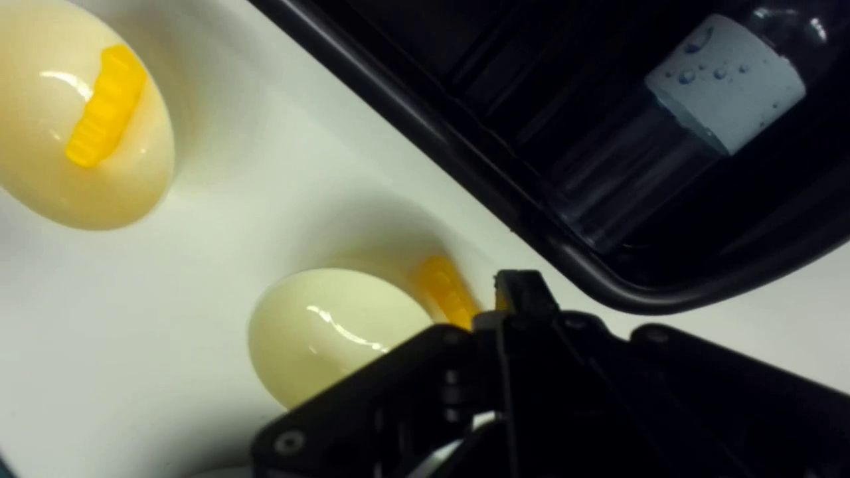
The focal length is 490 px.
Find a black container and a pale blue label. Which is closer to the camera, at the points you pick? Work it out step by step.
Black container: at (570, 260), depth ≈ 16.8 cm
Pale blue label: at (727, 83), depth ≈ 13.2 cm
Comparison: 13.2 < 16.8
Closer: pale blue label
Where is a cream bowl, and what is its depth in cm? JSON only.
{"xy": [333, 324], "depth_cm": 22.9}
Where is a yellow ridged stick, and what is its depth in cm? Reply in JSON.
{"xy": [443, 286], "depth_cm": 20.8}
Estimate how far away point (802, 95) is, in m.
0.136
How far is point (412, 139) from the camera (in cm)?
16.0
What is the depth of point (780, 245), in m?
0.144
